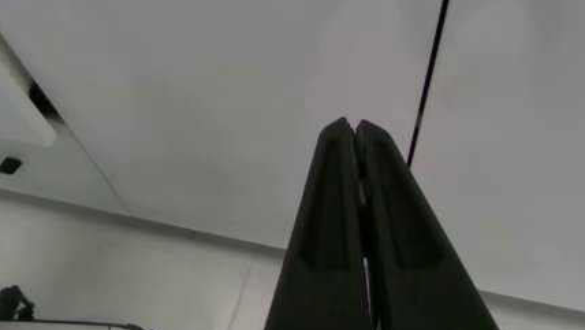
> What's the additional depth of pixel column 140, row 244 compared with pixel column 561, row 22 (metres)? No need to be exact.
0.53 m
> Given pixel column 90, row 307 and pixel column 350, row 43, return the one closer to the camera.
Pixel column 350, row 43
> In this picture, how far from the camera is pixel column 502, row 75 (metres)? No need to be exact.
0.30 m
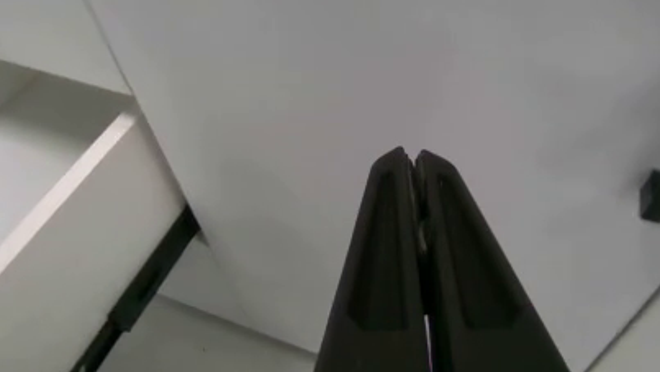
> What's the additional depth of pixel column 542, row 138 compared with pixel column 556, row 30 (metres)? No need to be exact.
0.05 m
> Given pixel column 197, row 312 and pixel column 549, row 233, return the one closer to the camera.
Pixel column 549, row 233
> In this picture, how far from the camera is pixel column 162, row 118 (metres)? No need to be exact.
0.42 m
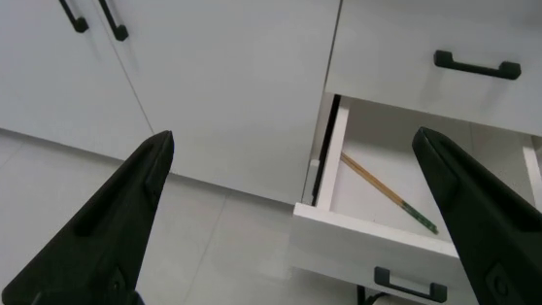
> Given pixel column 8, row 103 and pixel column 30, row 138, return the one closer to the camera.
Pixel column 8, row 103
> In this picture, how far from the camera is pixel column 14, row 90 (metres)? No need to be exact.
0.79 m
